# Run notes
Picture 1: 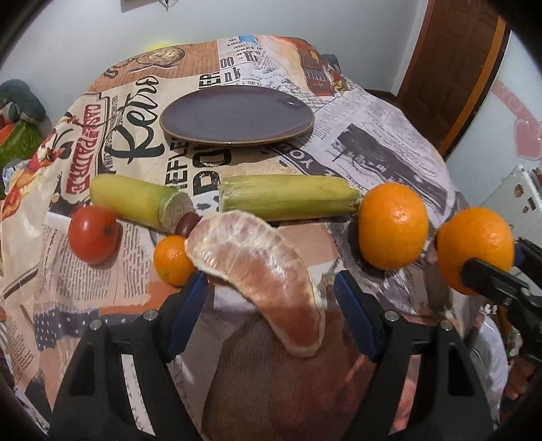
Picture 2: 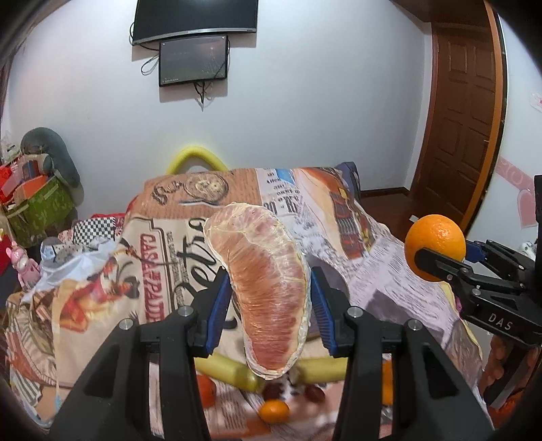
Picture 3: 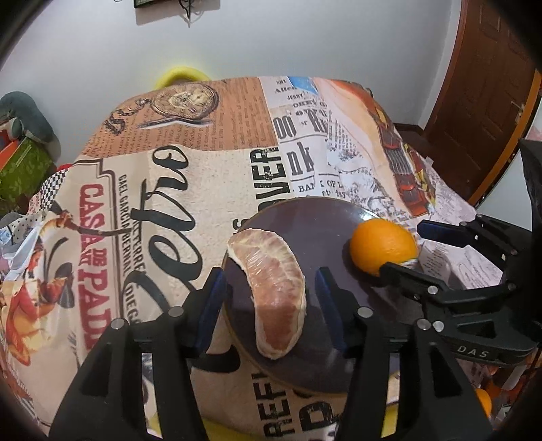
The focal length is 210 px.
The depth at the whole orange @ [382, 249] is 14.5 centimeters.
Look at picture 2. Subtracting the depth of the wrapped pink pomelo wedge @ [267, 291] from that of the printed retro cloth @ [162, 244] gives 28.8 centimeters.
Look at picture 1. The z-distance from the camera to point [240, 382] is 9.1 centimeters.
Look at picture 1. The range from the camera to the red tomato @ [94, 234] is 11.4 centimeters.
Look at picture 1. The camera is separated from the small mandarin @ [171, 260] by 11.5 centimeters.
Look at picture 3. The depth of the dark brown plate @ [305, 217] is 20.6 centimeters.
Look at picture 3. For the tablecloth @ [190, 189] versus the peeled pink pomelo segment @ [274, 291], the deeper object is the tablecloth.
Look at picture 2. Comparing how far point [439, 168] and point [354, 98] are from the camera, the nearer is point [354, 98].
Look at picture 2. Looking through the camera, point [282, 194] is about 56.2 centimeters away.
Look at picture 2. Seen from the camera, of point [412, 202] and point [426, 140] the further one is point [412, 202].
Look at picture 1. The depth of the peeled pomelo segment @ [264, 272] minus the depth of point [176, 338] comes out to 4.7 centimeters.
